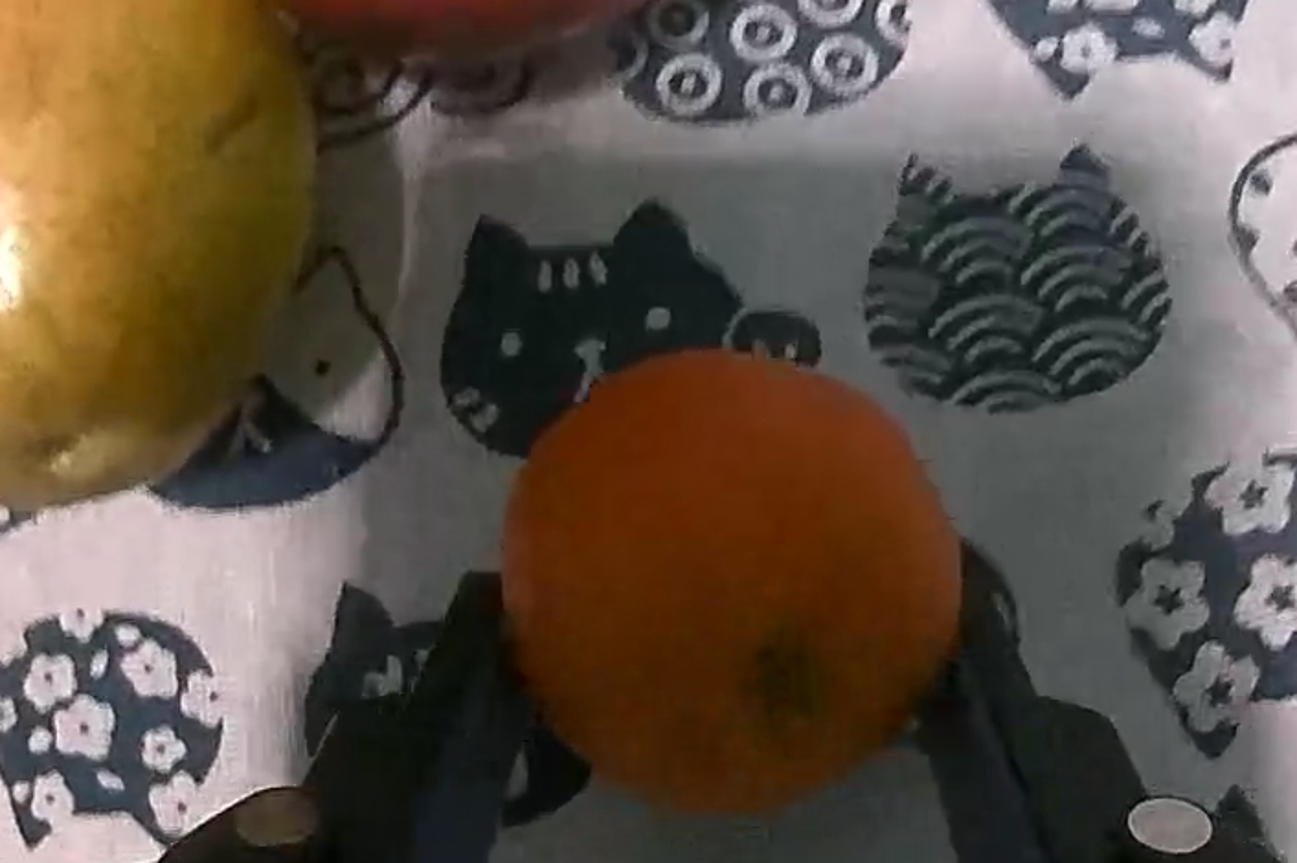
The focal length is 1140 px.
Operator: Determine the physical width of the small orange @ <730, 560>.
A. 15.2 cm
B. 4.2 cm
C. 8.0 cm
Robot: B. 4.2 cm
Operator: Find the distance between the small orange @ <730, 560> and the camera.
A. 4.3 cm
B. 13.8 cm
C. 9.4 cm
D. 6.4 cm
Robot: C. 9.4 cm
